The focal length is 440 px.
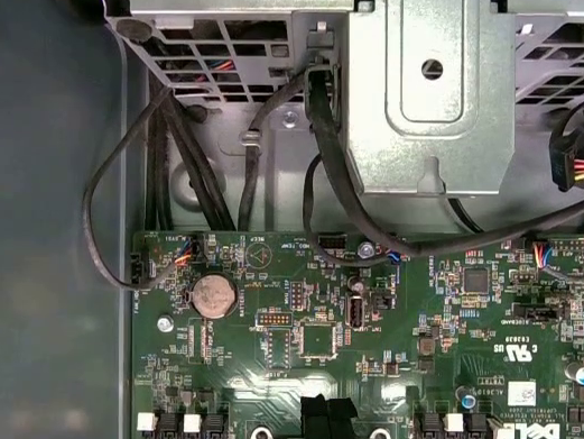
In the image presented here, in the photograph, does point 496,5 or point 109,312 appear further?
point 109,312

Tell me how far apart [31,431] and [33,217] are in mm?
68

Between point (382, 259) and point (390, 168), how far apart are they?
0.281 feet

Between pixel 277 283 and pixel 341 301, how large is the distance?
3.1 cm

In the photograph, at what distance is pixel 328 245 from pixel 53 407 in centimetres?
12.6

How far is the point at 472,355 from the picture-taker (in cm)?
20.3

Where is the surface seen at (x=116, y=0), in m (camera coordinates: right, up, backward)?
(-0.053, 0.066, -0.138)

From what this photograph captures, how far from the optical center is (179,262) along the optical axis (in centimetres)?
18.8

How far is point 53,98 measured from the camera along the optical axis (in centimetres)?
15.4

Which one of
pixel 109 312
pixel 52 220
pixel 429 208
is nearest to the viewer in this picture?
pixel 52 220

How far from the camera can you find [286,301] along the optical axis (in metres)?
0.21

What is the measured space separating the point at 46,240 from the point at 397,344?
15.2 cm

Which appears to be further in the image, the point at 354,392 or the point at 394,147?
the point at 354,392

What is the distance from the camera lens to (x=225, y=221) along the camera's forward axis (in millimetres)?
222

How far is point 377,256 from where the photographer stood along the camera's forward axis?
0.20 meters

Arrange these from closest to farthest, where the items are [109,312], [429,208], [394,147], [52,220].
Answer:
1. [394,147]
2. [52,220]
3. [109,312]
4. [429,208]

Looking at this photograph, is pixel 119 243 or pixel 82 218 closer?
pixel 82 218

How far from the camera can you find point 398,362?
20.4 centimetres

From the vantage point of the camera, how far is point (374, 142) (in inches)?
5.04

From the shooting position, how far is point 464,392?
0.20m

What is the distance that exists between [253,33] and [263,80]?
1.62 inches

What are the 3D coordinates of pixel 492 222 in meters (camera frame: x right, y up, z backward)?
(0.100, -0.002, -0.219)

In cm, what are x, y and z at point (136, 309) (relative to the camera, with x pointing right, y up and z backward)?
(-7.4, -4.3, -21.0)
